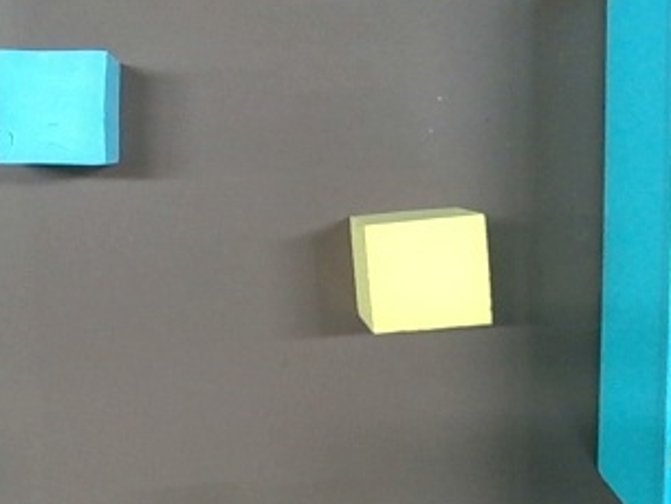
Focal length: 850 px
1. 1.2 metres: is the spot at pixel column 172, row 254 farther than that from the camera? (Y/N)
N
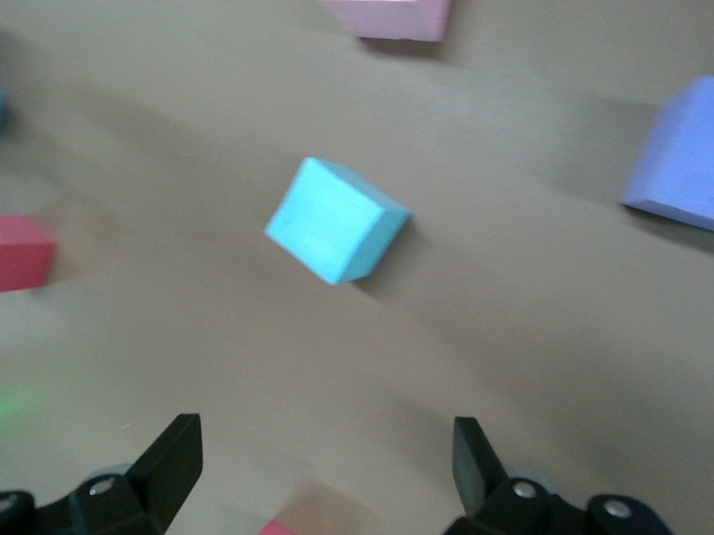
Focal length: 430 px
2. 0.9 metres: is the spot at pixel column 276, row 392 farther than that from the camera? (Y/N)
N
